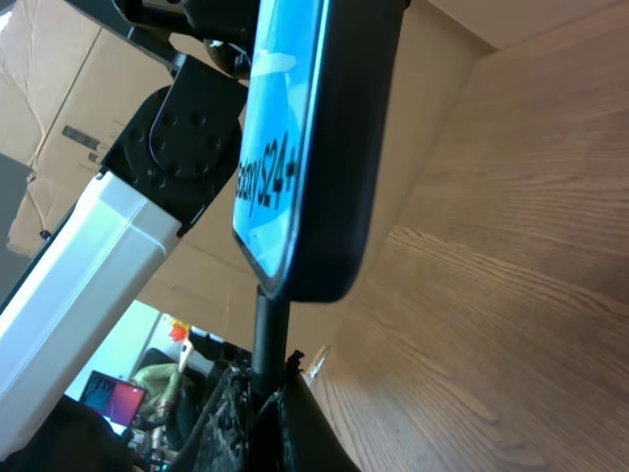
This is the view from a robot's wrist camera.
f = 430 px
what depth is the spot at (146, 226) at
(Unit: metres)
0.229 metres

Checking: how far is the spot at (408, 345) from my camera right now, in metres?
0.671 metres

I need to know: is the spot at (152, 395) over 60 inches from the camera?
Yes

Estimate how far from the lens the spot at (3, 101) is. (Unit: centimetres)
71.0 centimetres

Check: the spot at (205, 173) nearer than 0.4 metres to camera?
Yes

